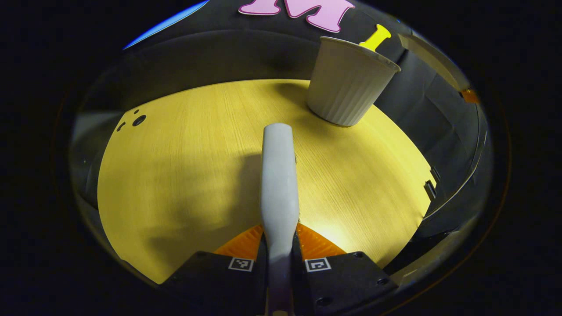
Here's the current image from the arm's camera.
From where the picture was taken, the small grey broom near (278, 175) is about 11 cm away.
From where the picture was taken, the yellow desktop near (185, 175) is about 16 cm away.
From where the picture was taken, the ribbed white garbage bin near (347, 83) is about 18 cm away.
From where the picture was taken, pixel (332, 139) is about 24 cm away.
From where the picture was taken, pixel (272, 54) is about 28 cm away.
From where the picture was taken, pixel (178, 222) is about 12 cm away.
